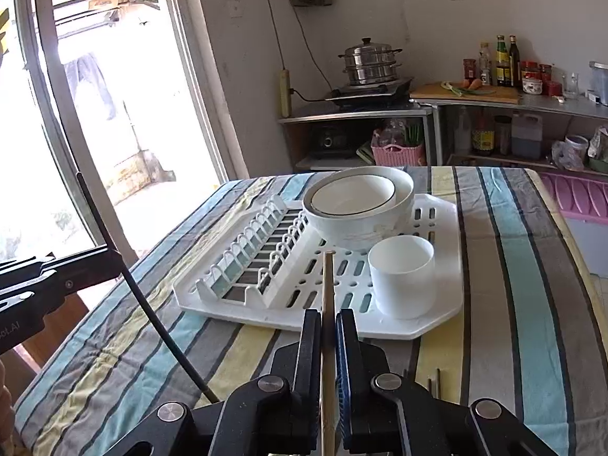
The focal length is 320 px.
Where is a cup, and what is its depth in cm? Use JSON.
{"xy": [400, 261], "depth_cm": 33.5}
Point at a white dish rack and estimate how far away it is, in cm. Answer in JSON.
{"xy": [258, 273], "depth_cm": 44.7}
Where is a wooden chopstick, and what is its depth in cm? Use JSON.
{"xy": [328, 294], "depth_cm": 13.5}
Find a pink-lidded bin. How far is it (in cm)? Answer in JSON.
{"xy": [597, 214], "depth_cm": 94.0}
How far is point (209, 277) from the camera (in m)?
0.431
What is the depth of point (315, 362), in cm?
8.7
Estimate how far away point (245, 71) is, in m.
1.251
